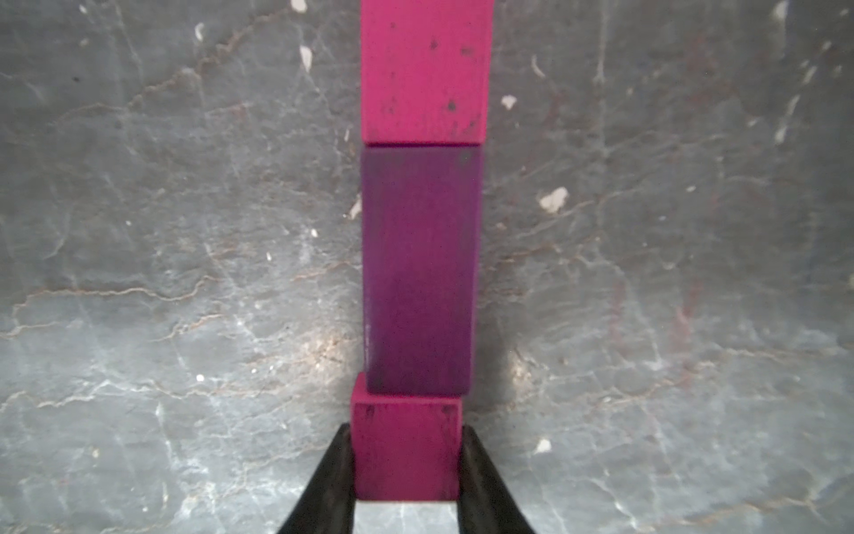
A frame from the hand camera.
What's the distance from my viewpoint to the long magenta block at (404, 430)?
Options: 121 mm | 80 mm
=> 80 mm
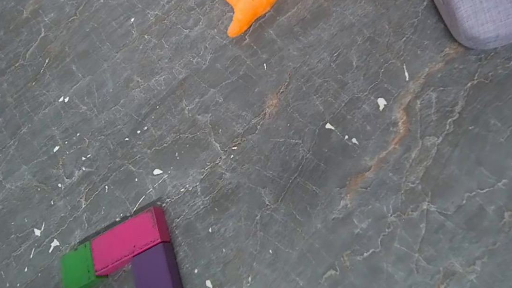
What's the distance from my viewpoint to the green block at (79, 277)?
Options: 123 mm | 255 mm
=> 255 mm
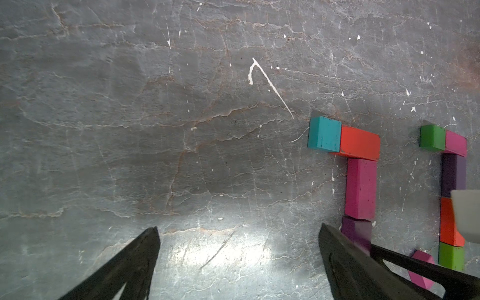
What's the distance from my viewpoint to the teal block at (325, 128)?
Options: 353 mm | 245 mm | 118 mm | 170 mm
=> 170 mm
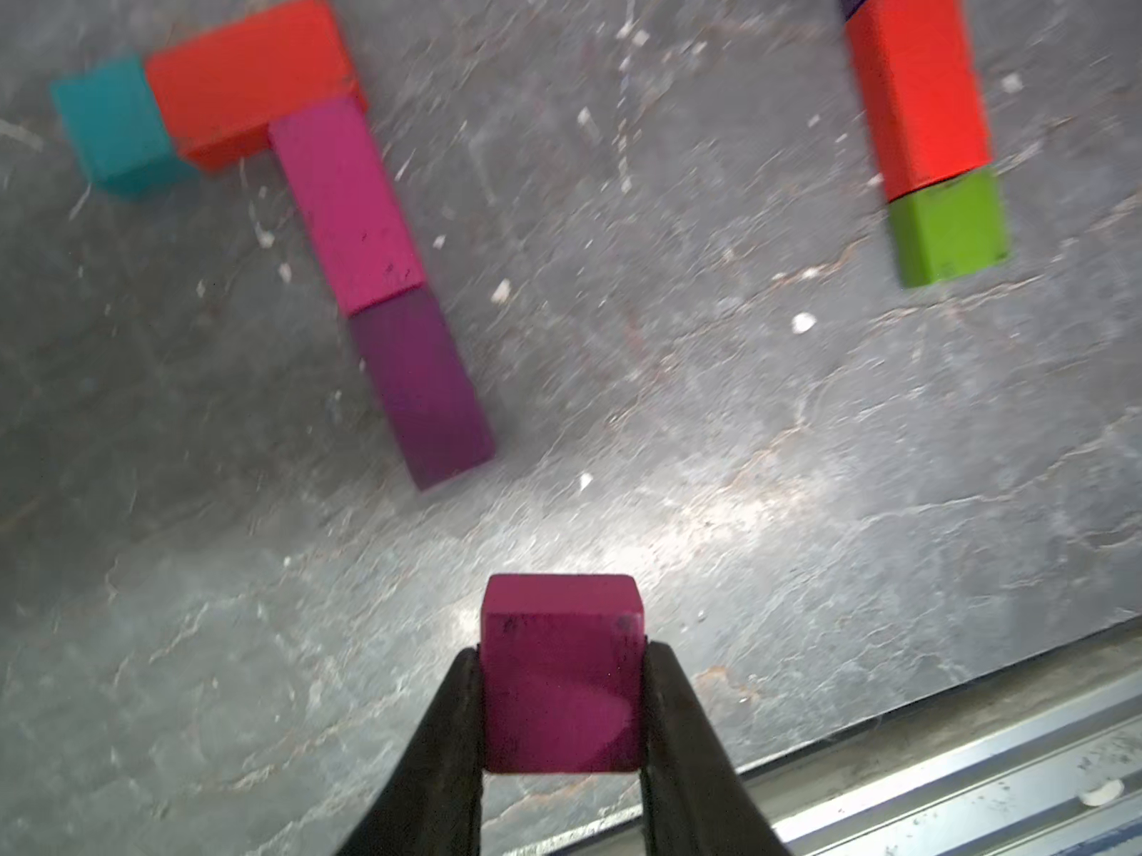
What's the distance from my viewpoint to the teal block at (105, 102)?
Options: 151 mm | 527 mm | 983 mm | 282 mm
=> 151 mm
